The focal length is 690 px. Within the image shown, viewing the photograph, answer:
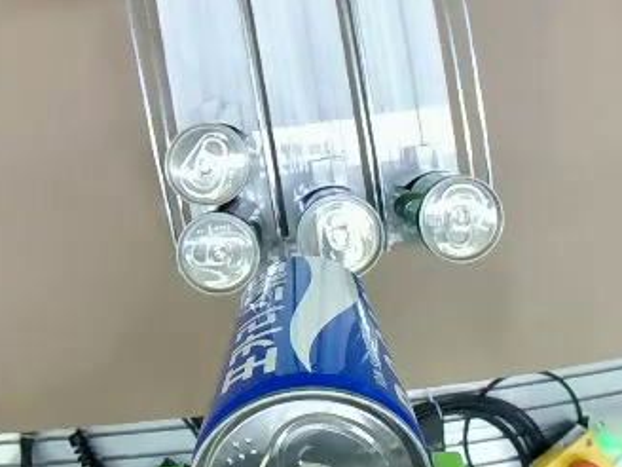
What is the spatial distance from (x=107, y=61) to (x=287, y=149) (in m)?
0.162

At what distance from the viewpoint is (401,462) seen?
12.7 cm

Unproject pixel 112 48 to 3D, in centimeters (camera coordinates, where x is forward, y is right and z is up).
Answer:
(52.4, -15.6, 15.1)

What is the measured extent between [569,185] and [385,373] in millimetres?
454

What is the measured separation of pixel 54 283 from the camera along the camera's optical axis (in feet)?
1.795

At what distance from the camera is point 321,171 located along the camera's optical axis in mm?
534

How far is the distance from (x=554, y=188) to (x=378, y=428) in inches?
18.46

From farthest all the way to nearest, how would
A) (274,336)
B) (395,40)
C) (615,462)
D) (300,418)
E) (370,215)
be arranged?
1. (615,462)
2. (395,40)
3. (370,215)
4. (274,336)
5. (300,418)

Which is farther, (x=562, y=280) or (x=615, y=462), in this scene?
(x=615, y=462)

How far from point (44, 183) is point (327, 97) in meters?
0.239

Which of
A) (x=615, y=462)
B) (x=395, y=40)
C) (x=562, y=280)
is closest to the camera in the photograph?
(x=395, y=40)

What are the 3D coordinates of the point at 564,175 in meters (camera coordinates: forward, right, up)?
(0.548, 0.211, 0.051)

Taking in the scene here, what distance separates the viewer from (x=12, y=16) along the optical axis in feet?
1.696

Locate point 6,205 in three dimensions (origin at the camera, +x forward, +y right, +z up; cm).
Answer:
(53.7, -25.4, 2.7)

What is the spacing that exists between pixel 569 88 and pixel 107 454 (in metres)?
0.606

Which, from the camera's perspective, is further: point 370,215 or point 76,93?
point 76,93

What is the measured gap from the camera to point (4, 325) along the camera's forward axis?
0.550m

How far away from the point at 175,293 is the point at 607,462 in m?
0.483

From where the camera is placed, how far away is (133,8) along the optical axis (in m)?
0.520

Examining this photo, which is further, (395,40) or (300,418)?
(395,40)

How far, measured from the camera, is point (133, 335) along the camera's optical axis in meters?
0.555

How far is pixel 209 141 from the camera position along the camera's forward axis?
415 mm

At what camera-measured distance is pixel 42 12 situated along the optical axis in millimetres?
518
